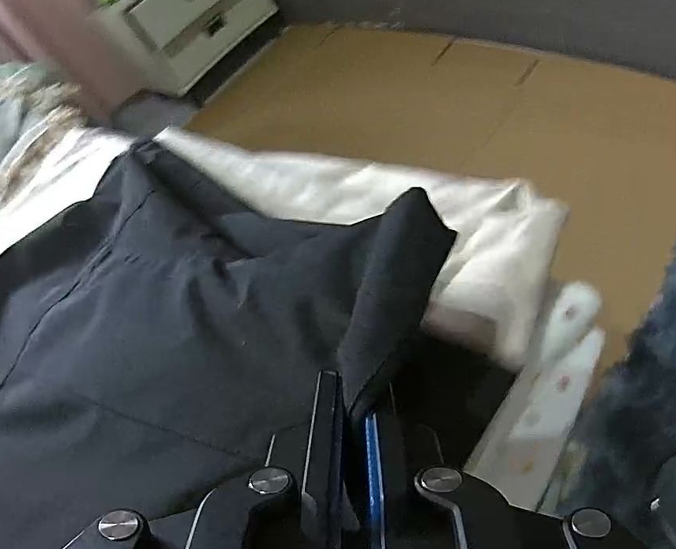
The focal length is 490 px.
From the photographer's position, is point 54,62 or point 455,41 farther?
point 54,62

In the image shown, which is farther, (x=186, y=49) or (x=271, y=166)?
(x=186, y=49)

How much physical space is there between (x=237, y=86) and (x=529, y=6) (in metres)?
0.891

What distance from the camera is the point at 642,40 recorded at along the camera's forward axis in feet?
2.342

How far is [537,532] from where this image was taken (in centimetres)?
6.6

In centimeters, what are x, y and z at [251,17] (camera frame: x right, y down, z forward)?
(-27.8, -81.0, 136.9)

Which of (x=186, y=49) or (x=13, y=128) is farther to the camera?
(x=186, y=49)

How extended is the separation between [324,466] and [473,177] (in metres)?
0.797

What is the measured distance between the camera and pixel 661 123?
2.275ft

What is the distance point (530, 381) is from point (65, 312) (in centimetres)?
23.4

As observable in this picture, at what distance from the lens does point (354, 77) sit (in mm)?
1146

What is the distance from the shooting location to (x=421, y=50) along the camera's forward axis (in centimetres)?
109.5

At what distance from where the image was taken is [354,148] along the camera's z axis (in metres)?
0.996

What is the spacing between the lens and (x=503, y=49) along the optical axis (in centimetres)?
97.5

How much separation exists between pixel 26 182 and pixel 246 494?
2.327 feet

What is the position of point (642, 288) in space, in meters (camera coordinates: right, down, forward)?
(0.414, 0.022, 0.570)

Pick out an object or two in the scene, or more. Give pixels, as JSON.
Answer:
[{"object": "black garment", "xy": [124, 317]}]

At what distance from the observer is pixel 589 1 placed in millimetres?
730
